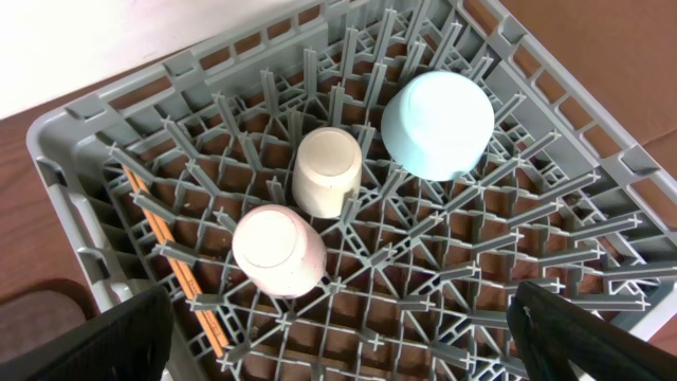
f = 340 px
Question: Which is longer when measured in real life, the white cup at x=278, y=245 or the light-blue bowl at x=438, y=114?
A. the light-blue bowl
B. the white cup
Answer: A. the light-blue bowl

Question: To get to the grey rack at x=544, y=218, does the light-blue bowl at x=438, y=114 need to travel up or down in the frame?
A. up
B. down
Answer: B. down

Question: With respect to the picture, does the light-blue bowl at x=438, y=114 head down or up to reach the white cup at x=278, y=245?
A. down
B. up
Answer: A. down

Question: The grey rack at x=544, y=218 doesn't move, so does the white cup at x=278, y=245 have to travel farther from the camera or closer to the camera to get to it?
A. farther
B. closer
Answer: A. farther

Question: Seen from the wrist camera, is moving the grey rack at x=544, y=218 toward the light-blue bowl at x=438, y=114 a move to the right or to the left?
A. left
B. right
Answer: A. left

